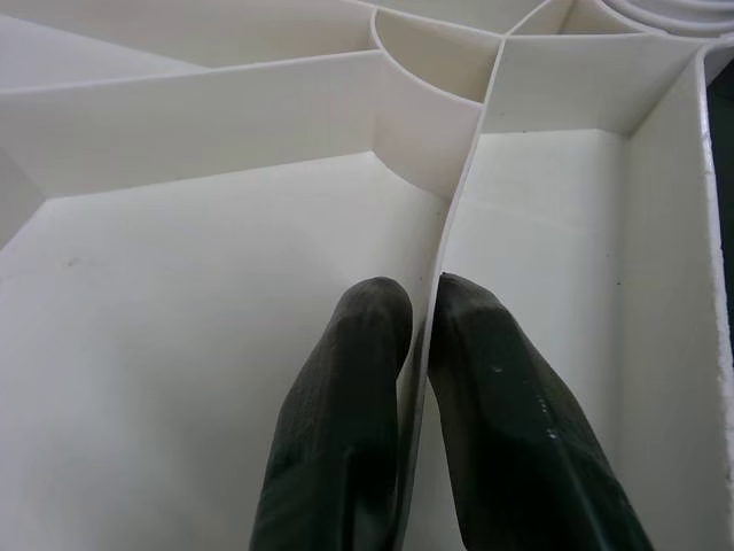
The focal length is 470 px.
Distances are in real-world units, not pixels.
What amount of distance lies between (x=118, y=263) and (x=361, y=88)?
89 mm

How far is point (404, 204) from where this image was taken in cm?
14.6

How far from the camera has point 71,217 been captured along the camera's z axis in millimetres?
148

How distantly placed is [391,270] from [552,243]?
49 millimetres

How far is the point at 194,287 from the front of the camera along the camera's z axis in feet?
0.433

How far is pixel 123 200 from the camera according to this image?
151 millimetres

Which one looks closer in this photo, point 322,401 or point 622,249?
point 322,401

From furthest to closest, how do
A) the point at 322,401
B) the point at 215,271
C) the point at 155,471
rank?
the point at 215,271, the point at 155,471, the point at 322,401

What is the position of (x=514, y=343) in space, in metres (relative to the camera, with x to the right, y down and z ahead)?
(0.021, 0.011, 0.070)

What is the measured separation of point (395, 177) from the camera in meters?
0.152

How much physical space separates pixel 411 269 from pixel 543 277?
37 mm

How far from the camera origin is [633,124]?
154 millimetres

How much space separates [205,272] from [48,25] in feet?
0.463

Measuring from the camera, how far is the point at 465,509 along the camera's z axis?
0.068 metres

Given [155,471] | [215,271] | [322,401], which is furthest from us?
[215,271]

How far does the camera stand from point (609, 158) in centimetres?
15.3

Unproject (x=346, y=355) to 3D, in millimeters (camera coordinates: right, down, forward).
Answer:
(-3, 12, 67)

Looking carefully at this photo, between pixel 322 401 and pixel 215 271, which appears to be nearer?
pixel 322 401

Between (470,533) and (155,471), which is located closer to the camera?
(470,533)

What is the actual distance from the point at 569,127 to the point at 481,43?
0.045 meters

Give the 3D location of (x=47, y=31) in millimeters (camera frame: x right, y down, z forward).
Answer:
(-132, -98, 188)

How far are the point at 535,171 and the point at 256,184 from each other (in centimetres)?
9.1

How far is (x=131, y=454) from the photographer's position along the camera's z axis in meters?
0.105
